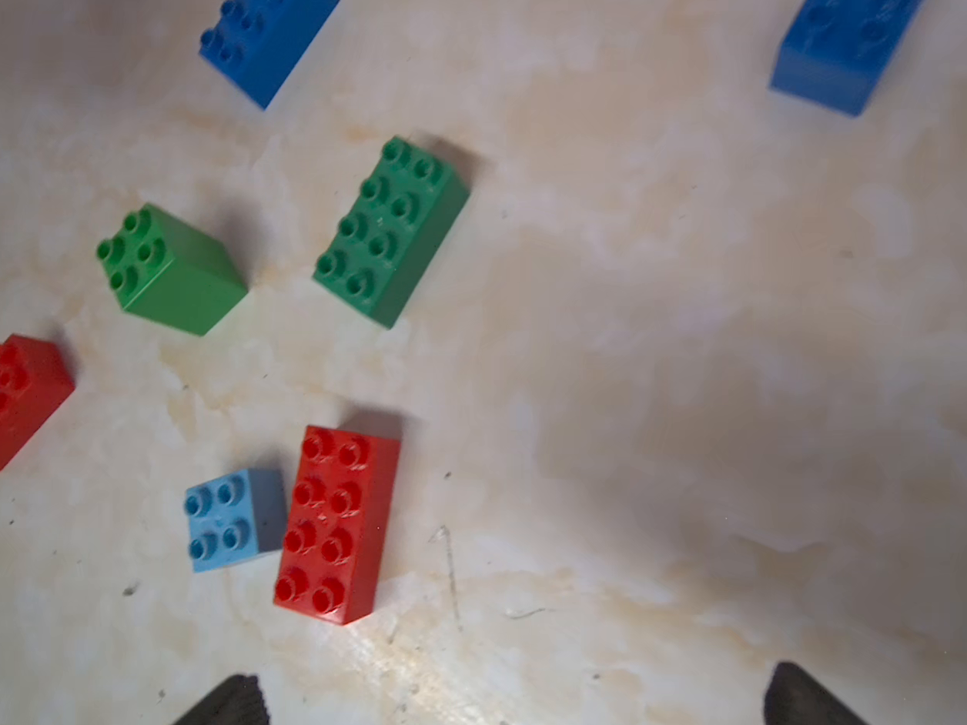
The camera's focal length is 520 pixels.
Q: Viewing the camera frame correctly, on which side of the gripper is the small green brick at [174, 280], right or left?
A: left
Q: Picture this frame reflected across its horizontal center line. On which side of the light blue brick at [235, 508], right or left, does the dark blue square brick at [841, 40] land?
A: right
Q: In a frame centered on the dark blue square brick at [841, 40] with image x pointing right, is the x coordinate of the small green brick at [174, 280] negative or positive?
A: negative
Q: If this photo were rotated 180 degrees, which would then sit nearer the bottom edge, the small green brick at [174, 280] or the dark blue square brick at [841, 40]?
A: the dark blue square brick
Q: Would a rule saying the gripper must be to the left of the light blue brick at [235, 508], in the camera's view, be satisfied?
A: no
Q: Scrolling through this picture from its upper end, which of the light blue brick at [235, 508] or the dark blue square brick at [841, 40] do you come across first?
A: the dark blue square brick
